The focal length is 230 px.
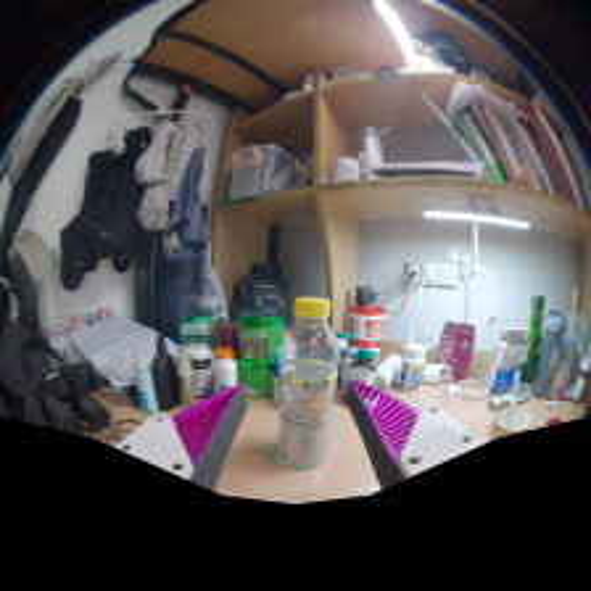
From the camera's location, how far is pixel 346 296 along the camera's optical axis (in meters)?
0.661

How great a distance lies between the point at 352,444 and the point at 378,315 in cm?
38.3

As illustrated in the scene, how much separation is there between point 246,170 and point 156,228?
1.015ft

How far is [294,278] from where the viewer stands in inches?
39.16

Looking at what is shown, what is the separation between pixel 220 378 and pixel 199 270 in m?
0.356

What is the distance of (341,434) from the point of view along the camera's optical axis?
0.336 meters

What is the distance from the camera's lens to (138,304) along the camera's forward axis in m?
0.560

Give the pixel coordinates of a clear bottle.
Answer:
(310,386)

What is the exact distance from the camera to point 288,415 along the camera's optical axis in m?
0.248

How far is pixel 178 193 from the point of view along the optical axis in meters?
0.505

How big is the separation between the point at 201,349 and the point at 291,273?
0.637 m

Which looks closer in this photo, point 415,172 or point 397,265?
point 415,172

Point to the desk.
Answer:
(476,412)

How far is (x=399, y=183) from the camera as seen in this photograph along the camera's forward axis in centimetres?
38.6

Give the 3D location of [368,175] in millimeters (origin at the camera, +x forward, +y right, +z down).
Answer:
(461, 163, -273)

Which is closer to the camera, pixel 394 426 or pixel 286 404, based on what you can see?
pixel 394 426

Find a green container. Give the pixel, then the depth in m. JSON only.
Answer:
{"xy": [259, 344], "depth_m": 0.441}

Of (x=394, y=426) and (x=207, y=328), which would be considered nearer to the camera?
(x=394, y=426)

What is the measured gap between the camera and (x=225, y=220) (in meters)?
0.734

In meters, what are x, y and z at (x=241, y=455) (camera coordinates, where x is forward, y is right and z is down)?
(0.269, -0.081, 0.235)
